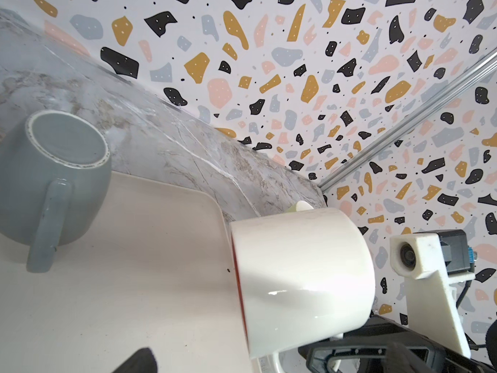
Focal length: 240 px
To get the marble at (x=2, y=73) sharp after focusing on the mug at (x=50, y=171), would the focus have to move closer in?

No

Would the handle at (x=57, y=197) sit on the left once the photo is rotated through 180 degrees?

No

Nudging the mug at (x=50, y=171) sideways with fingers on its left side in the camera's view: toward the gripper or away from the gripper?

Toward the gripper

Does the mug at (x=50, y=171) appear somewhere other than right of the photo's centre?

Yes

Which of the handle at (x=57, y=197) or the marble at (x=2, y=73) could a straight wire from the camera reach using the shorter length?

The handle

